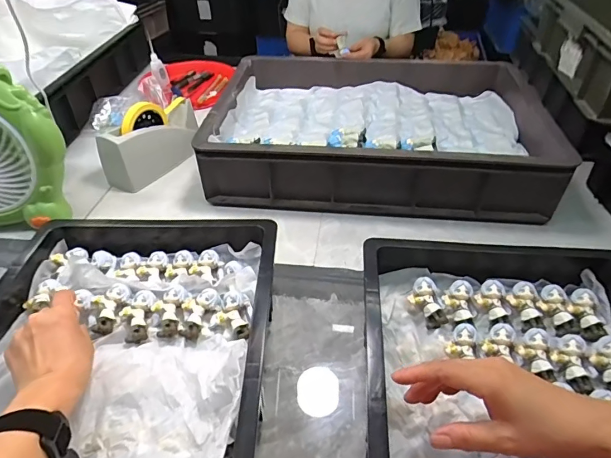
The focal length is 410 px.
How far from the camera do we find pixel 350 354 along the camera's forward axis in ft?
1.568

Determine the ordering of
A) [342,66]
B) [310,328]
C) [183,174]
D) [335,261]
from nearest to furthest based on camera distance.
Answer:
[310,328] < [335,261] < [183,174] < [342,66]

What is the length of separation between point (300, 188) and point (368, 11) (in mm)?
662

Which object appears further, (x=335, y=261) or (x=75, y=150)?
(x=75, y=150)

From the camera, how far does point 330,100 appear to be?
78.8 centimetres

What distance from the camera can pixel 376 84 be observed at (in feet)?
2.632

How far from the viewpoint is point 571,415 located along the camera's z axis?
289mm

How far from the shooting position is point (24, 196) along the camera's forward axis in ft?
1.966

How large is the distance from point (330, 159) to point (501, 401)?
393 millimetres

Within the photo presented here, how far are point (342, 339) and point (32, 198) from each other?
48.2 cm

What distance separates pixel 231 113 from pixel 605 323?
62.1 centimetres

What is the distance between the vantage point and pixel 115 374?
0.413 meters

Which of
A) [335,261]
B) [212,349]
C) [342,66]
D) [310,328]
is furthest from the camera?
[342,66]

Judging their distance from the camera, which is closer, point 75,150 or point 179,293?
point 179,293

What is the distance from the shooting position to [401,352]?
17.61 inches

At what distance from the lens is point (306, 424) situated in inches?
16.69

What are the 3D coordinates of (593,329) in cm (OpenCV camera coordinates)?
(30.1, 10.5, 43.4)

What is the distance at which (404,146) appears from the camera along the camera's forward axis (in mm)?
659

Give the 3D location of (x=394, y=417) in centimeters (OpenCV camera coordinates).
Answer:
(8.7, 18.3, 40.4)

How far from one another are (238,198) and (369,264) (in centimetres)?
28.4

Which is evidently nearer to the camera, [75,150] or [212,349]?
[212,349]

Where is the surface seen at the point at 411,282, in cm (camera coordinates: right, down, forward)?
(12.7, 6.4, 49.7)

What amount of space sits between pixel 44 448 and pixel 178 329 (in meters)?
0.178
